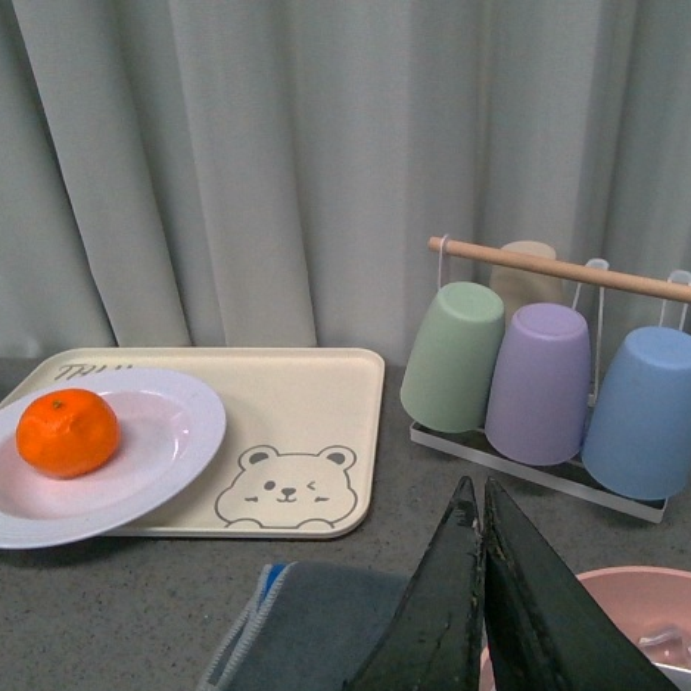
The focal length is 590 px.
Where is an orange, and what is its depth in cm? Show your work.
Position in the image: (68, 430)
Endpoints: (53, 391), (80, 475)
Size in the image = sqrt((80 - 53)**2 + (475 - 391)**2) = 88 px
Physical size ~ 7.5 cm
Distance from the camera = focal length * physical size / size in the image = 590 * 7.5 / 88 = 50.3 cm
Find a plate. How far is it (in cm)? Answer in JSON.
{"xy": [3, 504], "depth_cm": 45.5}
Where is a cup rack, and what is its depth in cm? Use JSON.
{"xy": [569, 478], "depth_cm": 48.3}
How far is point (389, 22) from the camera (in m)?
0.478
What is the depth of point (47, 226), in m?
0.584
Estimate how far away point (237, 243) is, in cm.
58.3
